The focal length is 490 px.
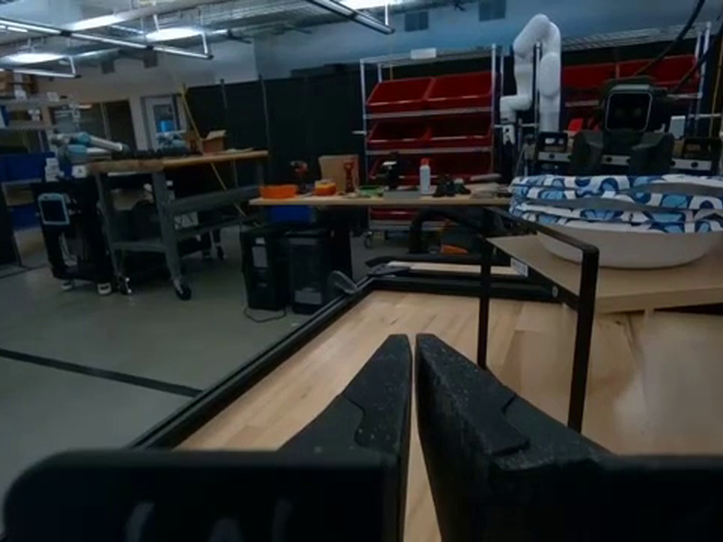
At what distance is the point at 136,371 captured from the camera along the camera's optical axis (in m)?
2.526

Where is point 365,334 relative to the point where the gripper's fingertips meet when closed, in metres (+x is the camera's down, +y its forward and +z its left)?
(0.066, 0.550, 0.007)

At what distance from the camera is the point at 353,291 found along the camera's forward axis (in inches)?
30.47

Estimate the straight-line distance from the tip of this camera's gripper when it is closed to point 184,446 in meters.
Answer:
0.400

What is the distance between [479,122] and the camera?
4099 mm

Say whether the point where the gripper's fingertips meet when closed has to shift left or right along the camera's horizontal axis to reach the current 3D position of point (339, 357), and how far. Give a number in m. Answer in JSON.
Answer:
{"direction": "left", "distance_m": 0.039}

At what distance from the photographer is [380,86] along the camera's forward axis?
4.244 meters

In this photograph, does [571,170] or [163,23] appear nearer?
[571,170]

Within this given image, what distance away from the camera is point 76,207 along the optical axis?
3.646 meters

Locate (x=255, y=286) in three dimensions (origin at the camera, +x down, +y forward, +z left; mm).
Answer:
(108, 3328, 714)

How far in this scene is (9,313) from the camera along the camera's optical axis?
3568 millimetres

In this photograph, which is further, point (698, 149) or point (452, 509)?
point (698, 149)

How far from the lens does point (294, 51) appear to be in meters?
5.164

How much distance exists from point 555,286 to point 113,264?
394.1 cm

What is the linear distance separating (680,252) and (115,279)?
4066mm

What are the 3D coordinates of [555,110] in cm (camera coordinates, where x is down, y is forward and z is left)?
(-77.3, 232.3, -93.6)

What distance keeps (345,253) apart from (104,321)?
1665mm

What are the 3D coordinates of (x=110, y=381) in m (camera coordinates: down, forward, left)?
(0.550, 2.435, 1.241)

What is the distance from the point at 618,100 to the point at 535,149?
10.5cm

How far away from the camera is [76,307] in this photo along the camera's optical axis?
11.780 feet

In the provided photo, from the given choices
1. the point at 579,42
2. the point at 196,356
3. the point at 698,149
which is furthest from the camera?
the point at 579,42

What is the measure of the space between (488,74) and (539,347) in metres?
3.755

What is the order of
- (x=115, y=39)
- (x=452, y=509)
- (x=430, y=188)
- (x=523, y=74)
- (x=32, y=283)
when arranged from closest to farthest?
(x=452, y=509) < (x=523, y=74) < (x=430, y=188) < (x=32, y=283) < (x=115, y=39)

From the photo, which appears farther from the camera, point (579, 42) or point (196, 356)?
point (579, 42)

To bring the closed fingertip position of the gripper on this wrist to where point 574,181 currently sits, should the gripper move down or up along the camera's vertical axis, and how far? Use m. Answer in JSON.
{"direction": "up", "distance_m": 0.090}

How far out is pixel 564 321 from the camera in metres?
0.657

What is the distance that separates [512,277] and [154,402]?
1.924m
